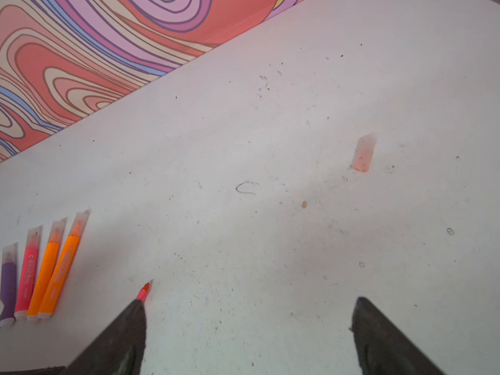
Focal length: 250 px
(1) If this photo were turned upside down, which would then appear higher in it: the pink pen at pixel (26, 285) or the pen cap at pixel (59, 225)?
Solution: the pink pen
(2) Printing this photo line by line beginning at the top, would the pink pen at pixel (26, 285) start printing later than the pen cap at pixel (59, 225)?
Solution: yes
